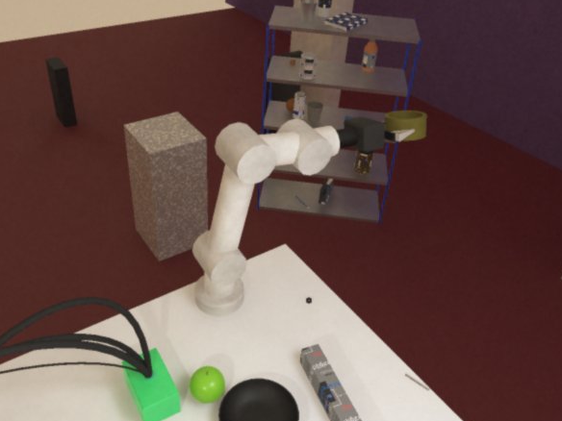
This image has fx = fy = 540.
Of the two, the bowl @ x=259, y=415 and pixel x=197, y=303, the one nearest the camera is the bowl @ x=259, y=415.
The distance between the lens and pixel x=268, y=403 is 1030 millimeters.
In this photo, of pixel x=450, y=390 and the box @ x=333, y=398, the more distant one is pixel x=450, y=390.
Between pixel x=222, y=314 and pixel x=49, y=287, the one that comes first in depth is pixel x=222, y=314.
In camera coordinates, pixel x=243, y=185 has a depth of 1025 millimeters.
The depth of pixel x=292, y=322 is 1191 millimeters.
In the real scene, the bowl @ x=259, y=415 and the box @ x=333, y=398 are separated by 140 millimeters, point to point.
